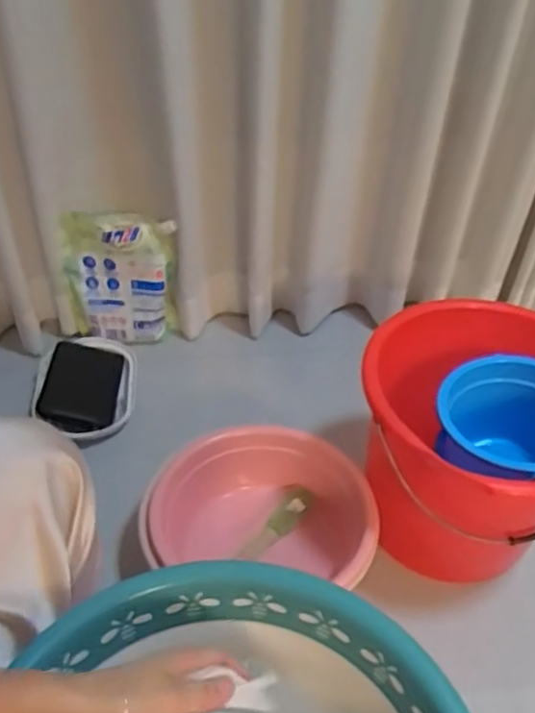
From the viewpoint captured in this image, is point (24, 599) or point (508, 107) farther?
point (508, 107)

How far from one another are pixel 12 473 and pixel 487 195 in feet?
3.58

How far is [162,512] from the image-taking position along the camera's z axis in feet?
3.32

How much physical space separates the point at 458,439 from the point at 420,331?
0.621 feet

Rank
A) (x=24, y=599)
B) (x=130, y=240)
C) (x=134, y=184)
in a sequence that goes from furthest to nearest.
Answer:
(x=134, y=184)
(x=130, y=240)
(x=24, y=599)

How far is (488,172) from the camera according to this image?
1.29m

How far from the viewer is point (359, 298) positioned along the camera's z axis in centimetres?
140.2

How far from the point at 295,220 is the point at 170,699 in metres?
1.09

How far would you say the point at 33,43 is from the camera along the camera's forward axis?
1.15 metres

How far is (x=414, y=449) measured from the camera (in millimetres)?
777

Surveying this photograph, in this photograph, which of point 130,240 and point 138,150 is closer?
point 130,240

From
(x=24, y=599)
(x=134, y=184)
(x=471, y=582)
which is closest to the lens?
(x=24, y=599)

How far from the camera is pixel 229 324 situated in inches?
53.76

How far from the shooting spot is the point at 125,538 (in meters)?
0.98

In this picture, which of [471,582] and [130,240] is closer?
[471,582]

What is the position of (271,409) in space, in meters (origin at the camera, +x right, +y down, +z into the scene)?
(0.006, 0.104, 1.201)

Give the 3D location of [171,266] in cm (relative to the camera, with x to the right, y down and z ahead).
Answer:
(-17.4, -15.3, 122.1)

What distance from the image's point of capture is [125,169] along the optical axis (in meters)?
1.32

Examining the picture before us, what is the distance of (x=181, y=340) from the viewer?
132.1 cm

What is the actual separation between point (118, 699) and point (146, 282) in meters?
0.91

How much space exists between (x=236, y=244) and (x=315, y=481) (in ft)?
1.86

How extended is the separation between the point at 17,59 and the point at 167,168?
0.32 metres

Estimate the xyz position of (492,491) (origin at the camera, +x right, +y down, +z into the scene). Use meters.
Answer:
(0.249, 0.154, 0.727)
